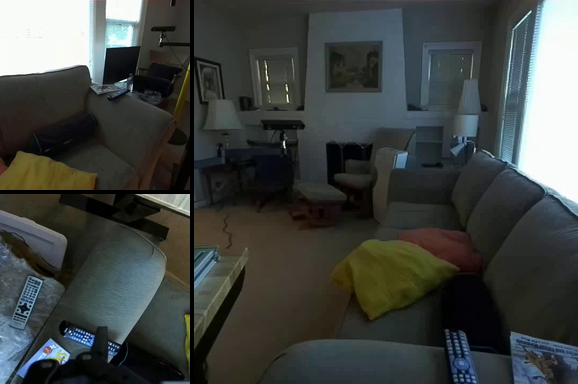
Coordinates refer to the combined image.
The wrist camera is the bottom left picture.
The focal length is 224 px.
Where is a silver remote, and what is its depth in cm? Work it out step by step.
Pixel: (26, 302)
Edge pixels: (15, 328), (35, 277)
Span in the image = sqrt((35 - 15)**2 + (328 - 277)**2) = 55 px
Physical span ~ 19.4 cm
Depth = focal length * physical span / span in the image = 224 * 19.4 / 55 = 79.0 cm
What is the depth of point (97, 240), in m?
1.301
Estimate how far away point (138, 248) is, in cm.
72.0
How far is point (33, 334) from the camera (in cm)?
83.2
